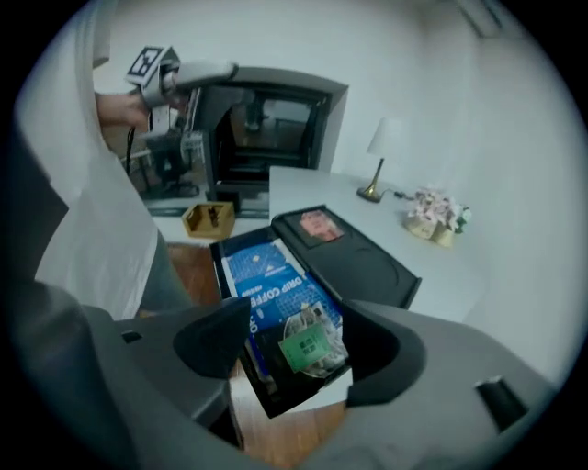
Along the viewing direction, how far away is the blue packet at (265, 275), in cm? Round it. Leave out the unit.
20
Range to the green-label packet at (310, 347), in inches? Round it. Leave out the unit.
5
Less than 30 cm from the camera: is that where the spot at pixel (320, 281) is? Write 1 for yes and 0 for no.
1
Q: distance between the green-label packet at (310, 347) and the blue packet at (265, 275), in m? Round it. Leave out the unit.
0.12
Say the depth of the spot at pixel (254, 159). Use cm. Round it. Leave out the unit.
146
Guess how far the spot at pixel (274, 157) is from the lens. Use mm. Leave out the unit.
1475
